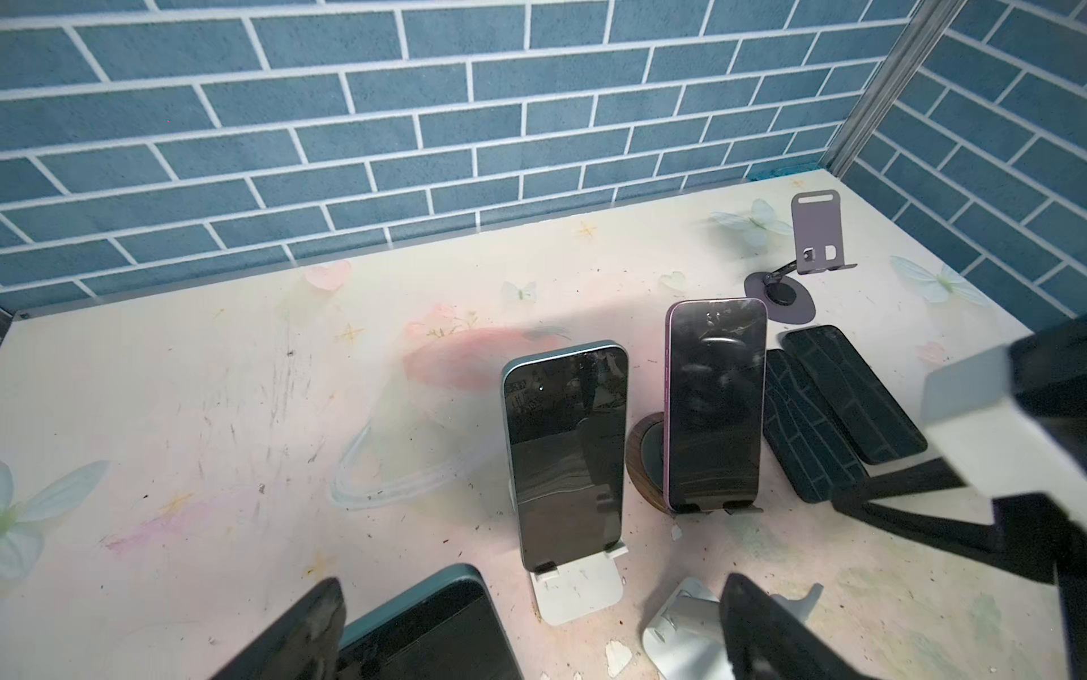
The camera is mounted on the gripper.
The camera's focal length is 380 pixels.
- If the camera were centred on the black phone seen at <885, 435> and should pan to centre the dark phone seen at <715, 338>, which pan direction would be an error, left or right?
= right
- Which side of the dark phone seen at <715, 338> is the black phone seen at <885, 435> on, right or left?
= right
